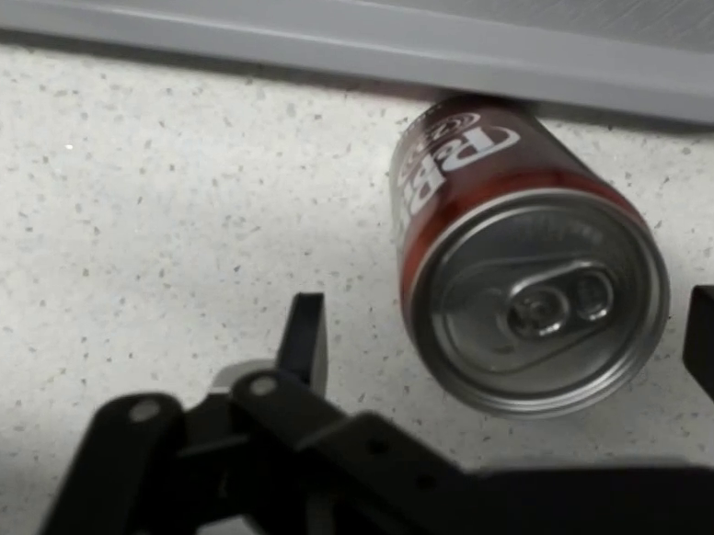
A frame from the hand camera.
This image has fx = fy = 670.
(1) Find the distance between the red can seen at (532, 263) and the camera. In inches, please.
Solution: 5.3 inches
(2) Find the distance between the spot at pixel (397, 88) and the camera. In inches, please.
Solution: 8.7 inches
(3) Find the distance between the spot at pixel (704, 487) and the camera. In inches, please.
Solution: 3.5 inches
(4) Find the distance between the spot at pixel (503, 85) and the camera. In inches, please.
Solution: 8.0 inches
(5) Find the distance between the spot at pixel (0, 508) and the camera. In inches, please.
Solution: 11.7 inches
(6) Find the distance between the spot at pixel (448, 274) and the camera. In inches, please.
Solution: 5.4 inches
